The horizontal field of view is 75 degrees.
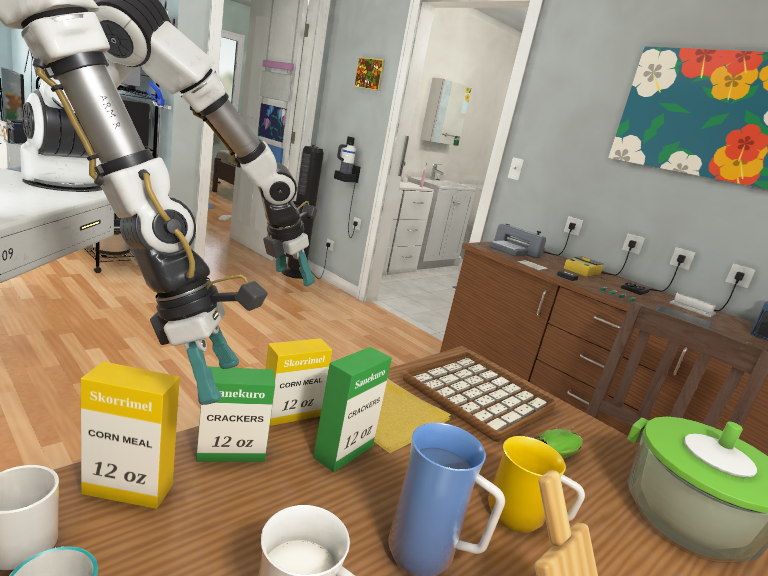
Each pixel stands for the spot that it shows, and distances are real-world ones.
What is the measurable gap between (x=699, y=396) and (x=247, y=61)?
13.210 feet

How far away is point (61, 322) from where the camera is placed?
264.8 centimetres

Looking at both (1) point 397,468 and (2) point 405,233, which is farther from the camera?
(2) point 405,233

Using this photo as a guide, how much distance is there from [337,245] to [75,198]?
312.5 centimetres

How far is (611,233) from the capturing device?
2.468 meters

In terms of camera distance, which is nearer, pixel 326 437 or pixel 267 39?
pixel 326 437

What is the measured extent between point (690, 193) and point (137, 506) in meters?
2.388

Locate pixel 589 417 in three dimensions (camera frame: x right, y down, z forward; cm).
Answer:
(49.5, 31.2, 120.5)

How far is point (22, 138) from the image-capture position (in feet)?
15.665

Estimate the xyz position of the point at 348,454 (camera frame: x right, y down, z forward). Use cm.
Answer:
(-6.2, 29.1, 87.3)

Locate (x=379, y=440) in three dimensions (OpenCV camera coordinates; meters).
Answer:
(-0.009, 0.292, 0.956)

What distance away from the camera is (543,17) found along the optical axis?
8.537 ft

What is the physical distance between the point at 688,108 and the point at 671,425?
178.7 centimetres

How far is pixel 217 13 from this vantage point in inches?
123.54

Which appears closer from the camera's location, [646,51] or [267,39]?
[646,51]

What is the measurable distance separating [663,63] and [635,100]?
0.177 metres

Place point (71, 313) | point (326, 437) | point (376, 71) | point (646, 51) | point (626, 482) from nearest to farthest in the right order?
1. point (326, 437)
2. point (626, 482)
3. point (646, 51)
4. point (71, 313)
5. point (376, 71)

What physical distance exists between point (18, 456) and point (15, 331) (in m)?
1.005

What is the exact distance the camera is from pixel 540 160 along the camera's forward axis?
8.827ft

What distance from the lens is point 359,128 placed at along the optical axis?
11.965 feet

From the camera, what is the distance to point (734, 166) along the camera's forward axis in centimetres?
207.0

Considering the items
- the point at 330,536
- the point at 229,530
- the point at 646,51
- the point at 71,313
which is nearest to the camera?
the point at 330,536

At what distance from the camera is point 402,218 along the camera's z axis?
14.419 ft
